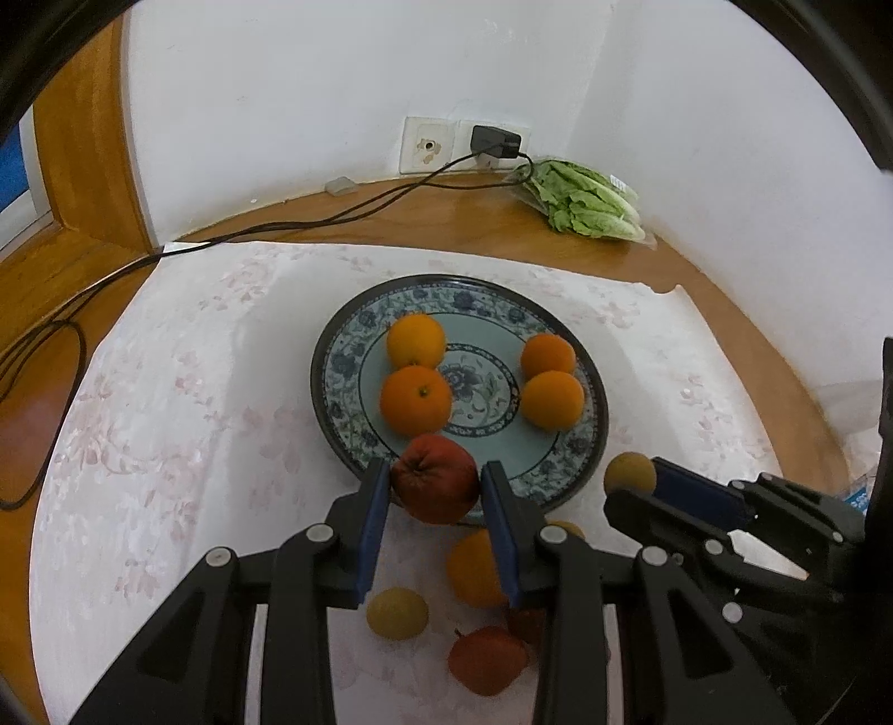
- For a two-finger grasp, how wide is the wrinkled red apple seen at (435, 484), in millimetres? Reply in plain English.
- For the wrinkled red apple seen at (435, 484), the width is 30 millimetres.
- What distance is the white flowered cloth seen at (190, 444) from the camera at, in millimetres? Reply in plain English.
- The z-distance from the camera to the white flowered cloth seen at (190, 444) is 151 millimetres.
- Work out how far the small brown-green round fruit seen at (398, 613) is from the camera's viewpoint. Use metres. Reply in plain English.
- From where the picture was taken, the small brown-green round fruit seen at (398, 613) is about 0.111 metres away.
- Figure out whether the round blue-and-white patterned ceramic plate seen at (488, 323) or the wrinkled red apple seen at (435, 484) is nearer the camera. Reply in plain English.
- Between the wrinkled red apple seen at (435, 484) and the round blue-and-white patterned ceramic plate seen at (488, 323), the one more in the foreground is the wrinkled red apple.
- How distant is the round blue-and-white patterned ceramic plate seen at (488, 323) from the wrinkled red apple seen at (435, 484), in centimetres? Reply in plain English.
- The segment joining the wrinkled red apple seen at (435, 484) and the round blue-and-white patterned ceramic plate seen at (488, 323) has a length of 15.5 centimetres.
